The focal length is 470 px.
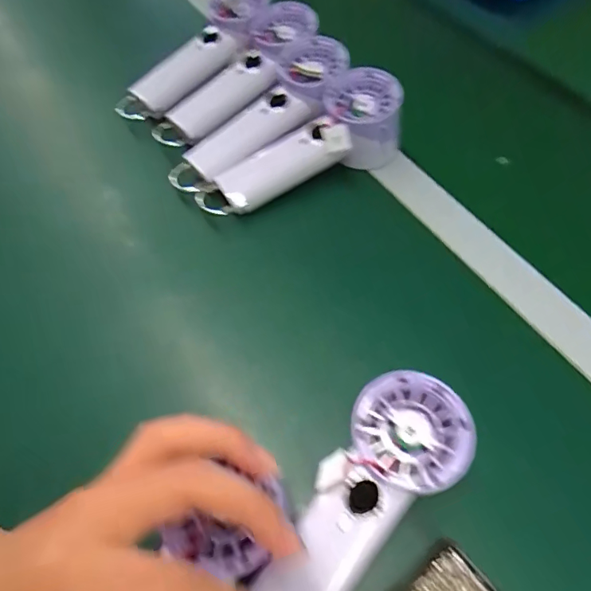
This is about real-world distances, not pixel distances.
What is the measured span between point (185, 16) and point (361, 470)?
76.5cm

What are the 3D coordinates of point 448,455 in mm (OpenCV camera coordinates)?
(84, 88, 259)

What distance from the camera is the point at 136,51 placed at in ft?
3.297

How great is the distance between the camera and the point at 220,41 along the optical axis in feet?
1.520

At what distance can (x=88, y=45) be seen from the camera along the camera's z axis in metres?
1.109

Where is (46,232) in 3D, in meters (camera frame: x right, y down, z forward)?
(-1.141, -0.290, 2.145)

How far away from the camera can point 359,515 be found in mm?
258

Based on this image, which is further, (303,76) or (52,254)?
(52,254)

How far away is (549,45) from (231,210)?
496mm

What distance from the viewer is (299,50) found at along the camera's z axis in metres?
0.411

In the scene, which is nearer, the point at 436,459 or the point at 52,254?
the point at 436,459

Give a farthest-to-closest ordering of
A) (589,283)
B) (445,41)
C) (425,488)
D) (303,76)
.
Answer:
(445,41) → (589,283) → (303,76) → (425,488)

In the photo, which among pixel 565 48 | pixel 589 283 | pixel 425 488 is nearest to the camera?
pixel 425 488

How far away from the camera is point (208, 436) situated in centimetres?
19.7

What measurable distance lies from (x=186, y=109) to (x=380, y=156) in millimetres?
192

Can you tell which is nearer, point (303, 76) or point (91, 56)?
point (303, 76)

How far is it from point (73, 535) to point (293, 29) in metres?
0.435

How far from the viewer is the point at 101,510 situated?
0.177 metres

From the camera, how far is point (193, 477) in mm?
185

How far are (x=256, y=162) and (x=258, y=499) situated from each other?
11.72 inches

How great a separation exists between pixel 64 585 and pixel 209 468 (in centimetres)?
6.0

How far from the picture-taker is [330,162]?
40.7 centimetres

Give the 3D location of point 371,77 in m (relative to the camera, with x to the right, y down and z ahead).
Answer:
(0.063, -0.182, 0.390)
